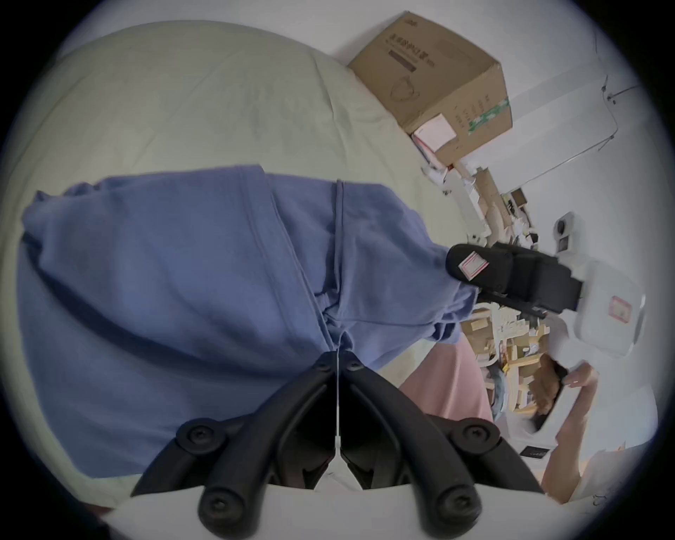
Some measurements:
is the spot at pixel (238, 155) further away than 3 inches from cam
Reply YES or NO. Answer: YES
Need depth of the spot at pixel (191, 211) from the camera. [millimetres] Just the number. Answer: 108
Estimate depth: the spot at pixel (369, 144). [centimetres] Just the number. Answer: 31.4
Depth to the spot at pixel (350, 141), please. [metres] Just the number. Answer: 0.273
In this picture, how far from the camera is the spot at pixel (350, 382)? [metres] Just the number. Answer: 0.077
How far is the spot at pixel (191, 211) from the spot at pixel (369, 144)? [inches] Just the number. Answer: 12.6
